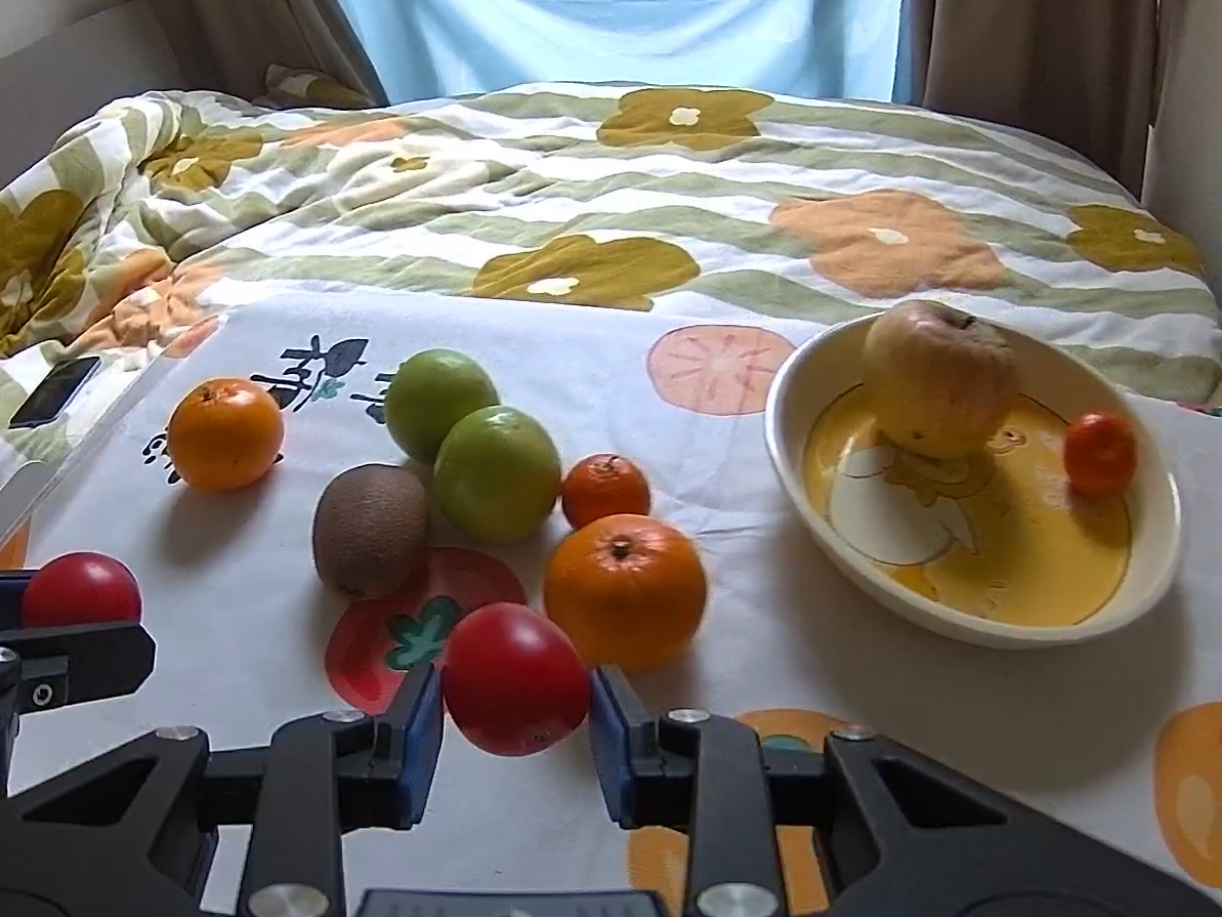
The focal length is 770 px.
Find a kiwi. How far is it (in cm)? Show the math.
Location: (371, 526)
Edge pixels: (312, 530), (429, 530)
Size in pixels = 429 − 312 = 117 px
Physical size ≈ 4.8 cm
Distance = focal length × physical size ÷ size in pixels = 770 × 4.8 ÷ 117 = 31.6 cm
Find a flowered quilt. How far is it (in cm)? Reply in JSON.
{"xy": [171, 211], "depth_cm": 106.5}
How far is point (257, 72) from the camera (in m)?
1.610
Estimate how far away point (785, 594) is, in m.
0.282
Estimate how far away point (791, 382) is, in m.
0.320
